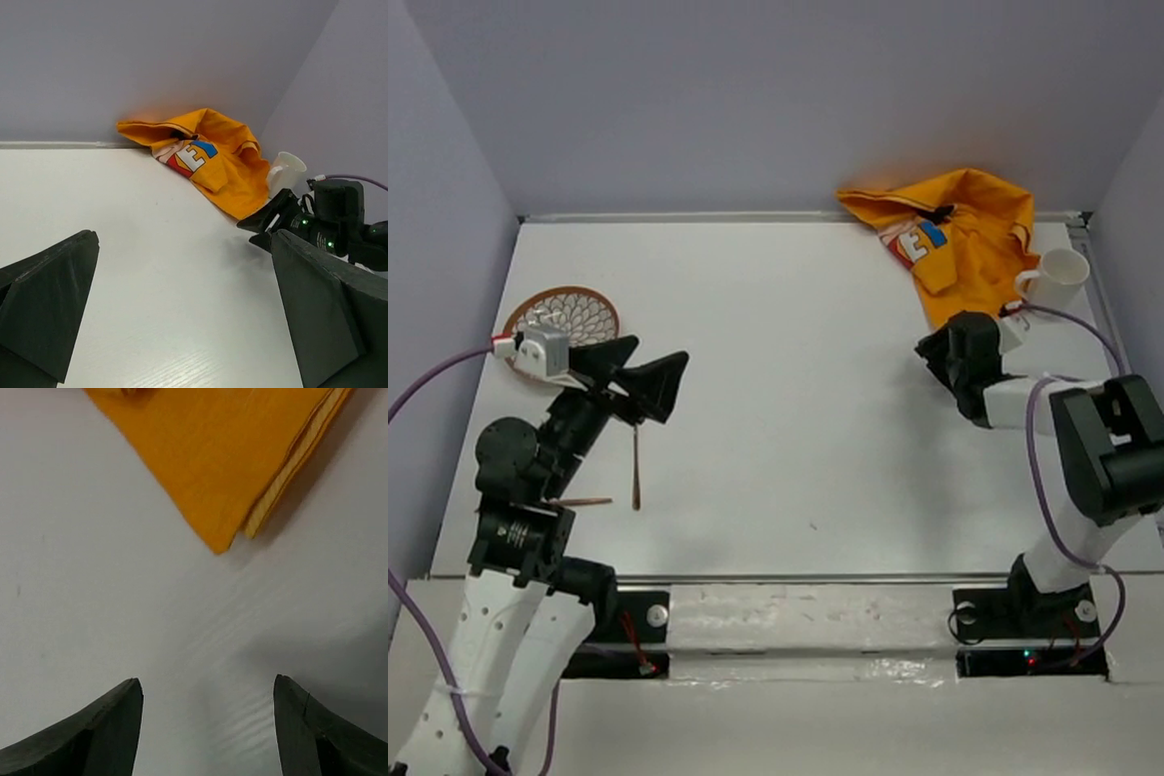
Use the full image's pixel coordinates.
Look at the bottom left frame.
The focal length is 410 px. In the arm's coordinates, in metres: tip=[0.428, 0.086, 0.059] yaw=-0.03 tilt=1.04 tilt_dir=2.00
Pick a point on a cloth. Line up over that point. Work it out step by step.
Cloth: pixel (230, 449)
Spot straight below the gripper: (253, 681)
Error right in the picture ≈ -0.004 m
Error up in the picture ≈ 0.098 m
Picture right, in the arm's axes = (cos(yaw), sin(yaw)) = (cos(-0.03), sin(-0.03)) = (1.000, -0.030)
Picture up, in the arm's axes = (-sin(yaw), cos(yaw)) = (0.030, 1.000)
Move = error right * picture right + error up * picture up = -0.004 * (1.000, -0.030) + 0.098 * (0.030, 1.000) = (-0.001, 0.098) m
Goal = tip + move = (0.428, 0.086) + (-0.001, 0.098) = (0.427, 0.184) m
Length of the move = sqrt((-0.001)^2 + 0.098^2) = 0.098 m
Lined up already (within 0.02 m)? 0.098 >= 0.02, so no
